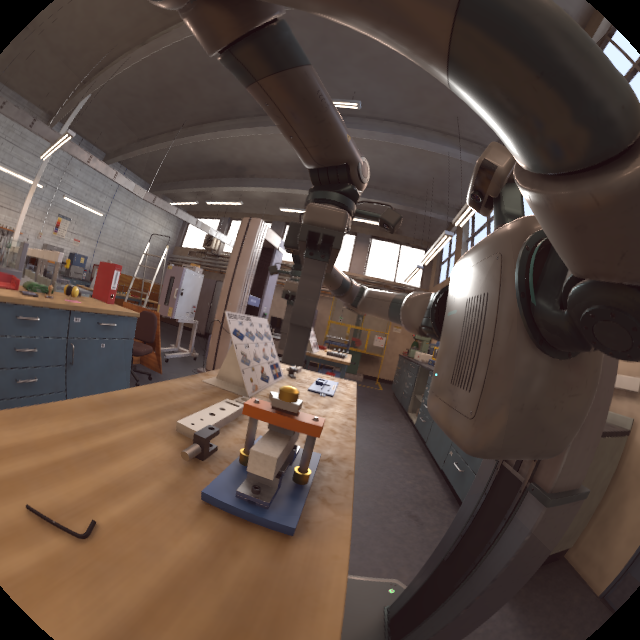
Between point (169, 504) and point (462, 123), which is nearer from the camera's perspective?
point (169, 504)

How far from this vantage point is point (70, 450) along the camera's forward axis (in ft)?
0.71

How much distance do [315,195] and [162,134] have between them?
576.5 centimetres

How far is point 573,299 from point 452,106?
3666 millimetres

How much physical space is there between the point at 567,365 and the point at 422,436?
9.300ft

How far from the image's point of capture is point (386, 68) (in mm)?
1800

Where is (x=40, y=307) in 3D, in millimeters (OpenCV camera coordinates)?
(-1478, -66, 724)

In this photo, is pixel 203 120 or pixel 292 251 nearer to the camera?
pixel 292 251

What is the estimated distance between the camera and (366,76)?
200.3cm

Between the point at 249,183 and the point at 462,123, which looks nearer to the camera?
the point at 462,123

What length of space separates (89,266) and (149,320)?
4.74 m

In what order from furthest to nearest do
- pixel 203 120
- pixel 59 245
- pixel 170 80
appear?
pixel 59 245 → pixel 203 120 → pixel 170 80

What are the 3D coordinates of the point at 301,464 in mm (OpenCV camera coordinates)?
(-30, 235, 361)

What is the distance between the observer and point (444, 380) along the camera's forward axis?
341 millimetres

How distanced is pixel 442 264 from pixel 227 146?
5810 millimetres

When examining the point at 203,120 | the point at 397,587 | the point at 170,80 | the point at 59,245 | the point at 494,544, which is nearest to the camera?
the point at 494,544

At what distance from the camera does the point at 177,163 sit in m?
4.62

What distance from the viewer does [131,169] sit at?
4752 millimetres

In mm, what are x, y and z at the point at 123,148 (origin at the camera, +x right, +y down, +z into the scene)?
(-4664, -4071, 3632)

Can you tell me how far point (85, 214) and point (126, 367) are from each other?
595.1cm

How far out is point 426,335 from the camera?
2.016 feet

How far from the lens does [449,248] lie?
5.38 metres

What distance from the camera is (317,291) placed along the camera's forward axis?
0.882 feet
